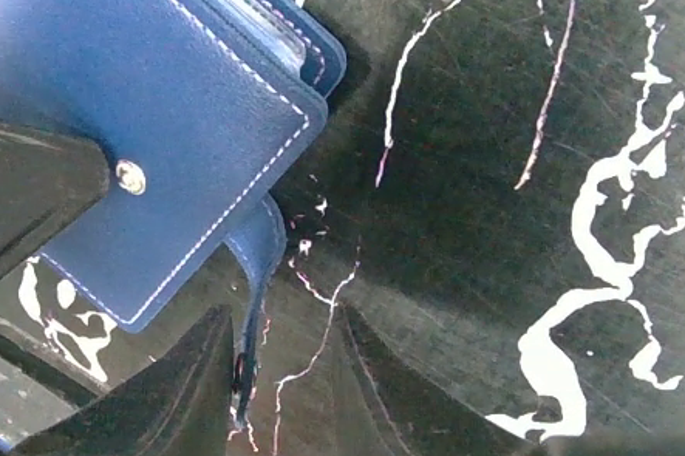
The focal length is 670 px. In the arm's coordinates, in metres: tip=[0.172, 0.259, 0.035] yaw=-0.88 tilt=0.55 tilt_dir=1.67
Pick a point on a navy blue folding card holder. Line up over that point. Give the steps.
Navy blue folding card holder: pixel (149, 51)
Where the gripper would land: (321, 261)
Error right in the picture ≈ -0.033 m
Error up in the picture ≈ 0.053 m
Picture right, in the arm's axes = (cos(yaw), sin(yaw)) = (cos(-0.88), sin(-0.88)) = (0.637, -0.771)
Picture up, in the arm's axes = (-sin(yaw), cos(yaw)) = (0.771, 0.637)
Move = error right × picture right + error up × picture up = -0.033 × (0.637, -0.771) + 0.053 × (0.771, 0.637) = (0.020, 0.059) m
New position = tip + move = (0.172, 0.259) + (0.020, 0.059) = (0.192, 0.318) m
Length of the move = √(0.020² + 0.059²) = 0.062 m
Lined up before moving (within 0.02 m)? 0.062 ≥ 0.02, so no
